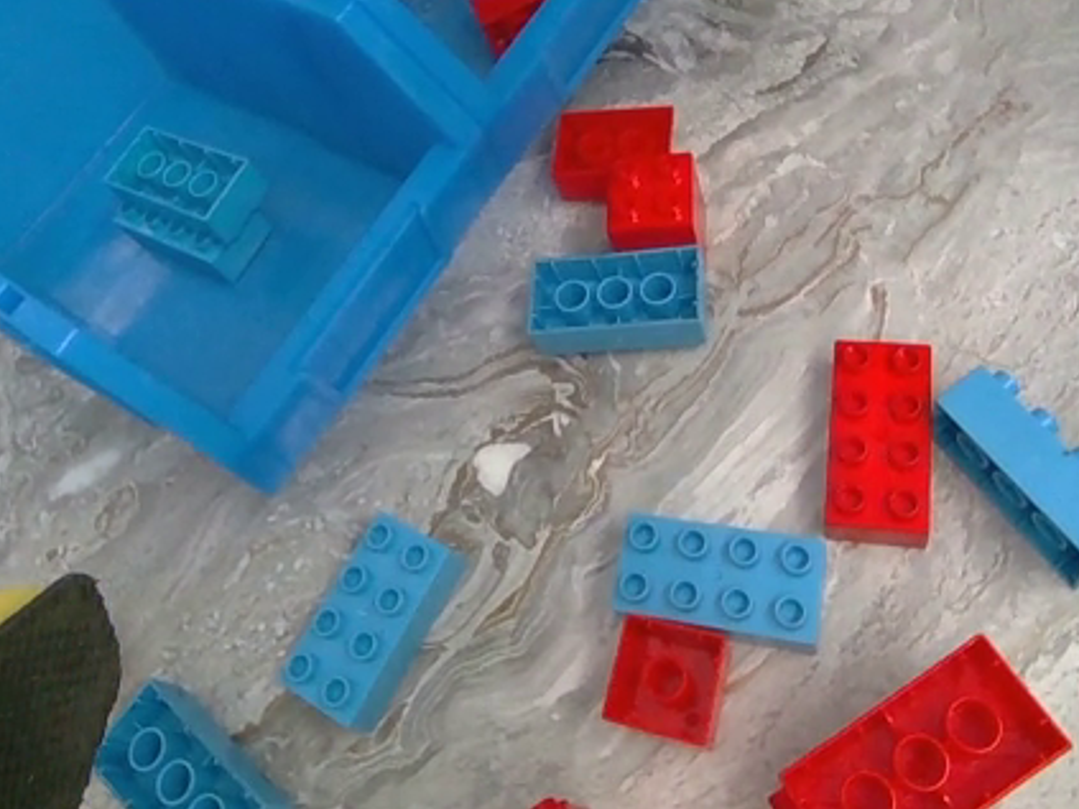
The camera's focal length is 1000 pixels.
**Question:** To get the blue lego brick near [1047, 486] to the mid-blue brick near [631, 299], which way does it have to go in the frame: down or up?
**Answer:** up

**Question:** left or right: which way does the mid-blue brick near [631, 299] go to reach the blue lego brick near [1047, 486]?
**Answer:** right

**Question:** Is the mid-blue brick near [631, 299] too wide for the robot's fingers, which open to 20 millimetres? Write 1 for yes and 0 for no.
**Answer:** 1

